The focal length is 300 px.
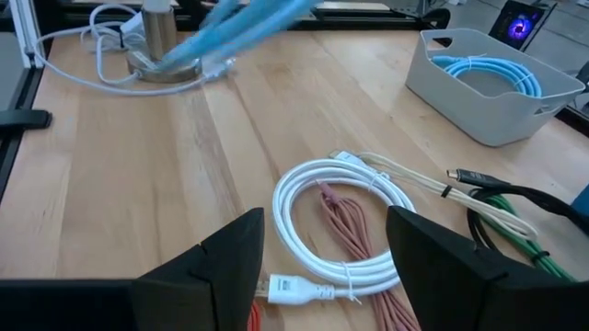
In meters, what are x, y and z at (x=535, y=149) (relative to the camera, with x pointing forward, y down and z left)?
(0.403, -0.023, -0.326)

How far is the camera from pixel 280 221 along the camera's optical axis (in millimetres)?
229

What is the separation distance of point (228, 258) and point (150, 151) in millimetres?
272

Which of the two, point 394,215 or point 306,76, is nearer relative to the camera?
point 394,215

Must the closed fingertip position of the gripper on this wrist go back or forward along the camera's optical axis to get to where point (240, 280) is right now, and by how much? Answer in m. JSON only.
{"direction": "back", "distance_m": 0.034}

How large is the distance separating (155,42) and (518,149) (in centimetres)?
50.4

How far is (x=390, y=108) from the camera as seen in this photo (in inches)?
16.79

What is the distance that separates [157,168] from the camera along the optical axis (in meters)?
0.285

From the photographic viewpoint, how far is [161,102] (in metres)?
0.362

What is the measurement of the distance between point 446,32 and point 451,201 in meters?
0.320

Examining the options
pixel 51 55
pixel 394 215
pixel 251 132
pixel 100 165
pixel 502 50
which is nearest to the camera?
pixel 394 215

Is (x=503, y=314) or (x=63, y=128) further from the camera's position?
(x=63, y=128)

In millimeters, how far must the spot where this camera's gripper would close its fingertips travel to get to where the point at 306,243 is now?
148

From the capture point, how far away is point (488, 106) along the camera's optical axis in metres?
0.364

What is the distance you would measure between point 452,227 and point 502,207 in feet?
0.212

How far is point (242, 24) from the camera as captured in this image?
12.7 cm

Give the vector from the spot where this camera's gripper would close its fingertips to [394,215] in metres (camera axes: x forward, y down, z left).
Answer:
(-0.011, -0.002, -0.021)

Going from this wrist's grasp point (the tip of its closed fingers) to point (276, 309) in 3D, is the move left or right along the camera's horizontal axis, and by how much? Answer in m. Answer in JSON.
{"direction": "left", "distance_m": 0.026}

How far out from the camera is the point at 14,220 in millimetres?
229

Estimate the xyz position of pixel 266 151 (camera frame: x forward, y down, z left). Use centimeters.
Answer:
(32.5, -1.7, 3.5)

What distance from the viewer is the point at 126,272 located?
21.2cm

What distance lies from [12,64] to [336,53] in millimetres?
469

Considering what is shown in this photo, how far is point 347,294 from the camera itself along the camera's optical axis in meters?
0.206

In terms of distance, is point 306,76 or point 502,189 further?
point 306,76

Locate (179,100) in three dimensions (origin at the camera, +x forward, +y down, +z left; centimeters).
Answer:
(36.9, -8.2, 14.9)

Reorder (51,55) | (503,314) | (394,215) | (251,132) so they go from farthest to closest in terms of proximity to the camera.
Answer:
(51,55) > (251,132) > (394,215) > (503,314)

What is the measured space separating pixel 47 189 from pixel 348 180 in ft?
0.885
